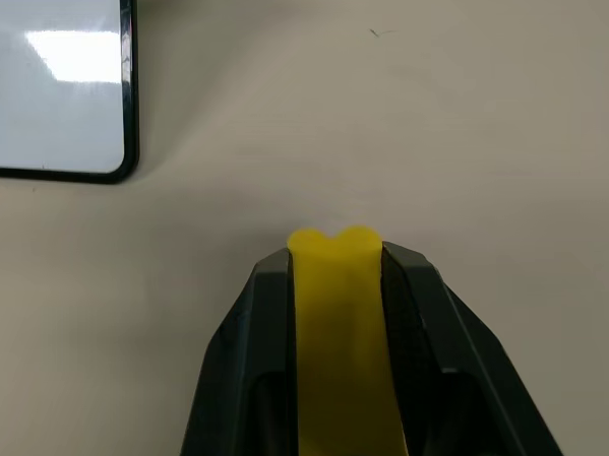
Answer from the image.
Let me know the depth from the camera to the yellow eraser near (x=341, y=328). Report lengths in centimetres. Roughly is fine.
9 centimetres.
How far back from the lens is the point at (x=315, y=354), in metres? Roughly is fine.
That's 0.08 metres.
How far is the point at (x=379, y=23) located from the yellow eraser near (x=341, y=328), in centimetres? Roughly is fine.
Estimated: 13 centimetres.
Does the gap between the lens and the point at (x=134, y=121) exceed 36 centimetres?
no
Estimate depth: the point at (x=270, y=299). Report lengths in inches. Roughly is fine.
The depth is 3 inches.
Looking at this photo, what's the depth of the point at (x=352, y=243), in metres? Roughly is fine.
0.09 metres or so.
